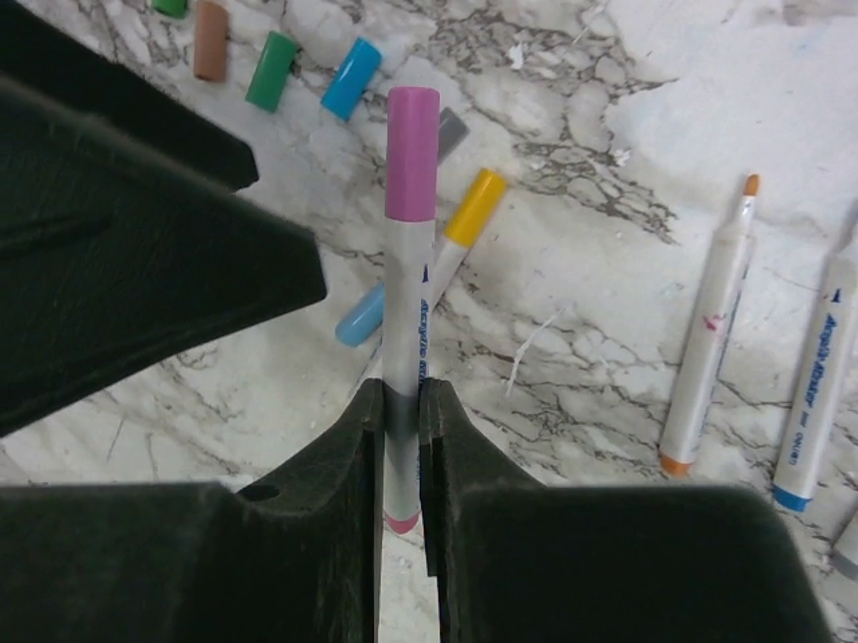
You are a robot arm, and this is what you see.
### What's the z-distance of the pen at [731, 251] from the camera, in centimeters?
18.3 centimeters

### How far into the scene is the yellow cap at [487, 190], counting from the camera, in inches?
8.0 inches

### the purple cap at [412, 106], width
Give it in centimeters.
1.2 centimeters

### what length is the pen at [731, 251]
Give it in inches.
4.4 inches

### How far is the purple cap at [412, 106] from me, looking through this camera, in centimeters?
11.8 centimeters

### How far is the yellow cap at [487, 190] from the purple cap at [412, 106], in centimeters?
8.9 centimeters

